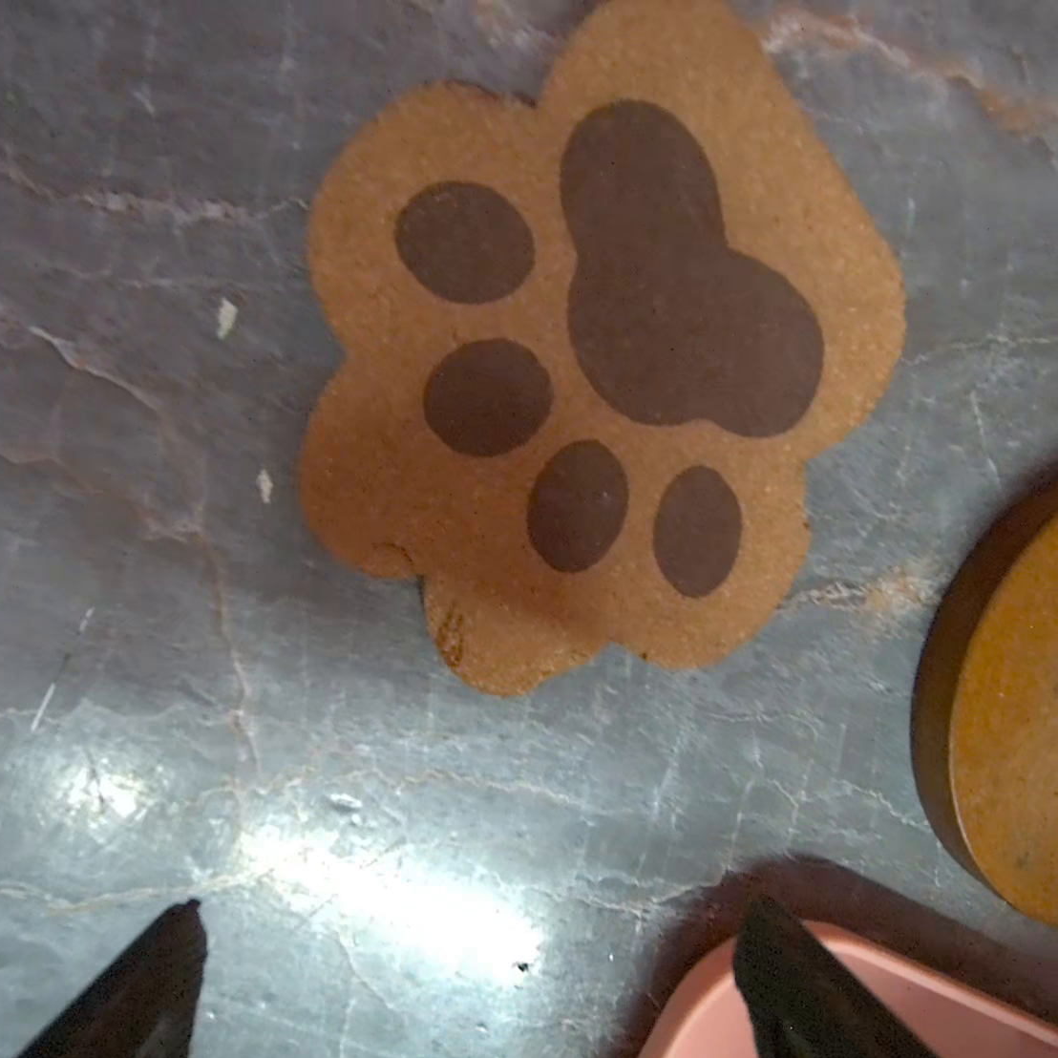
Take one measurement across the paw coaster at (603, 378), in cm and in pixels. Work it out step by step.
True span ≈ 12.0 cm
Edges: (414, 92), (754, 632)
Span in the image = √((754 − 414)² + (632 − 92)²) = 638 px
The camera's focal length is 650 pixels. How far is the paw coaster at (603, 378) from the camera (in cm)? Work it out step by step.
Depth = focal length × true span / span in the image = 650 × 12.0 / 638 = 12.2 cm
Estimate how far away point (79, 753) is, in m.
0.126
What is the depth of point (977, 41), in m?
0.135
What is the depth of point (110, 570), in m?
0.122
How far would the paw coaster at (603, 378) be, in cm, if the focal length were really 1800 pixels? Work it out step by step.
Depth = focal length × true span / span in the image = 1800 × 12.0 / 638 = 33.9 cm
